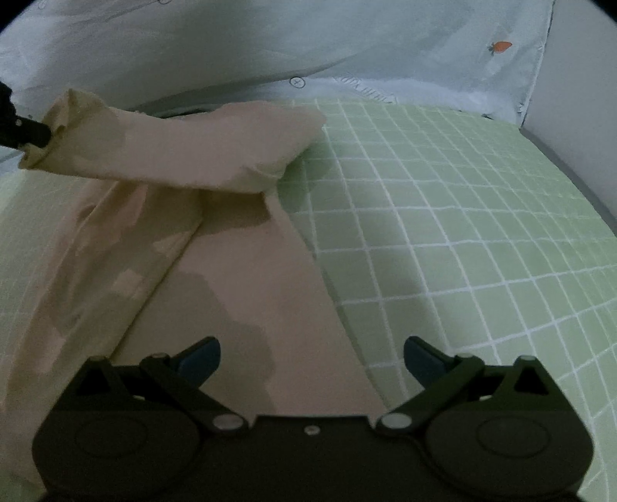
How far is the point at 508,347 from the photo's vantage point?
0.508ft

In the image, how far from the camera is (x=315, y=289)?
182mm

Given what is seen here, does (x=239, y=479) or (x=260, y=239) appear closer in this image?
(x=239, y=479)

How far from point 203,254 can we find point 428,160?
25.6cm

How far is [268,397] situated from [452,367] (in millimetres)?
95

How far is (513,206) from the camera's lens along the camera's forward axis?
0.254 meters

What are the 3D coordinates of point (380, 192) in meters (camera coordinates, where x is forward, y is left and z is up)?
(0.248, -0.058, 0.066)

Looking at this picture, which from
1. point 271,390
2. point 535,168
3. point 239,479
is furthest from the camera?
point 535,168

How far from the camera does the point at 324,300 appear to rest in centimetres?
17.6

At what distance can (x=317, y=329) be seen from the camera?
0.165 metres

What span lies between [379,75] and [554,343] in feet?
1.556

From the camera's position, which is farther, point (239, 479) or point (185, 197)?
point (185, 197)

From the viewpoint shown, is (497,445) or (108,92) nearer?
(497,445)

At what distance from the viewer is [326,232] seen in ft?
0.704

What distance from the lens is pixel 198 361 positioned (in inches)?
3.95

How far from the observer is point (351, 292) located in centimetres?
18.2

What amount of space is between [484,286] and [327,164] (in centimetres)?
18.6

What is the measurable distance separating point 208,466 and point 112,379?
0.046 m

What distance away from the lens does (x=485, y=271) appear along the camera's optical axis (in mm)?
195

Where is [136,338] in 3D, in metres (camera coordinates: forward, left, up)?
(0.154, 0.115, -0.046)

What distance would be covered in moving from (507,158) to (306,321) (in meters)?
0.374

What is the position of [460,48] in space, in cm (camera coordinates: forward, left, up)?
(36.0, -26.1, 39.4)

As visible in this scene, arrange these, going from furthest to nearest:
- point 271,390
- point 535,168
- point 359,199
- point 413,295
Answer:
point 535,168 → point 359,199 → point 413,295 → point 271,390
